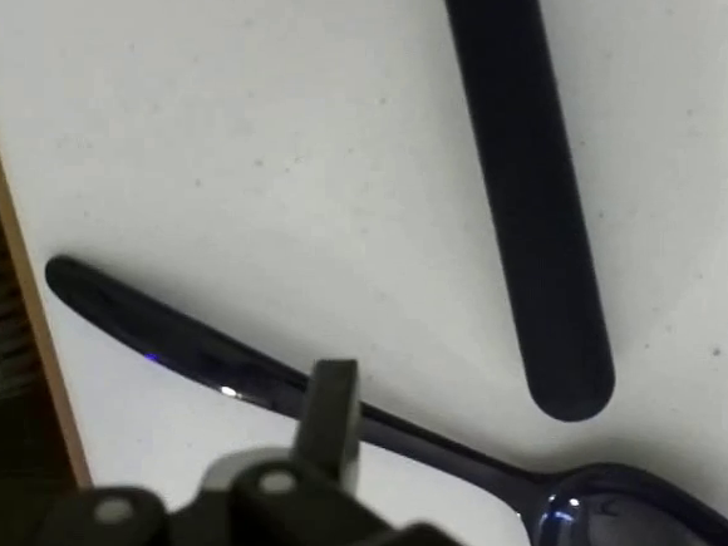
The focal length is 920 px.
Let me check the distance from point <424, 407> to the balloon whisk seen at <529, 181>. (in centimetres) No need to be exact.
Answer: Straight-line distance, point <424, 407> to the balloon whisk seen at <529, 181>: 9 cm.
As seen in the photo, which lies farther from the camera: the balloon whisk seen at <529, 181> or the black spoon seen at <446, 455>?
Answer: Ranking the balloon whisk seen at <529, 181> and the black spoon seen at <446, 455> by depth, the farther comes out as the black spoon.
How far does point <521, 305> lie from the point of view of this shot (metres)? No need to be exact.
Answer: The distance between the lens and point <521, 305> is 0.24 m.
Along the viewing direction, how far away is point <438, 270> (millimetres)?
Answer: Point <438, 270> sits 263 mm from the camera.
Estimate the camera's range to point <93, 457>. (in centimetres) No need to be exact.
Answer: Point <93, 457> has a depth from the camera of 32 cm.
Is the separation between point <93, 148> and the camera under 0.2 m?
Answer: no
